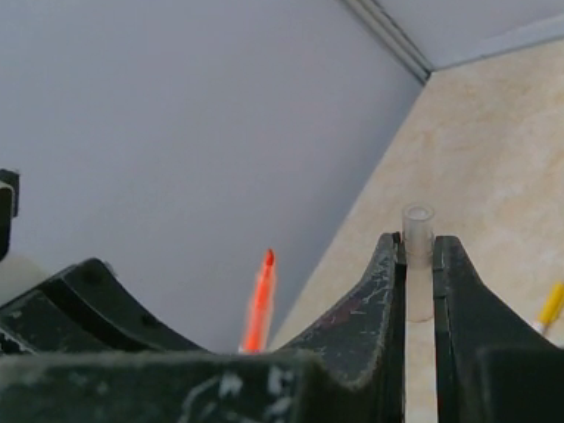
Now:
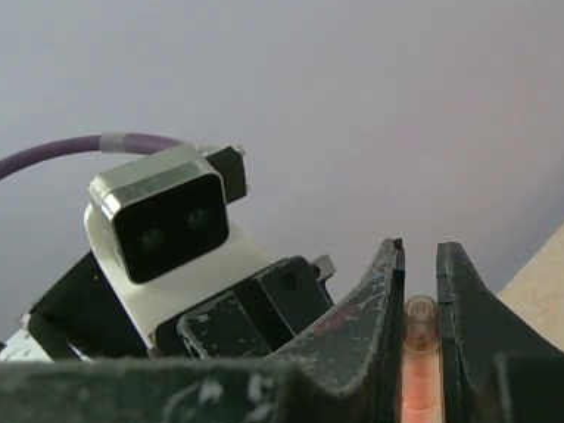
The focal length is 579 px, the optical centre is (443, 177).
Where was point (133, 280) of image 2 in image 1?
moved
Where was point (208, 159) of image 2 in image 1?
moved
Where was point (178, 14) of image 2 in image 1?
out of view
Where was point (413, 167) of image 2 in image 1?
[178, 196]
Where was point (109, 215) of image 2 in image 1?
moved
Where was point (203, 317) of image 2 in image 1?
moved
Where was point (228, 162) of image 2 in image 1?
moved
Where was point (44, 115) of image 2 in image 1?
out of view
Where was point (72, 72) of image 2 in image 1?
out of view
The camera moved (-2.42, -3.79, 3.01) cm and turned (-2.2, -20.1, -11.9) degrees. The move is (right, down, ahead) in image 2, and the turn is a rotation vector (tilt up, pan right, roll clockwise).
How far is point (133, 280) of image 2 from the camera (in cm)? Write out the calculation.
Same point in image 1: it moved, so can't triangulate
Depth ≈ 21.5 cm
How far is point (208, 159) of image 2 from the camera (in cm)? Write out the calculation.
Same point in image 1: it moved, so can't triangulate
Depth ≈ 22.9 cm
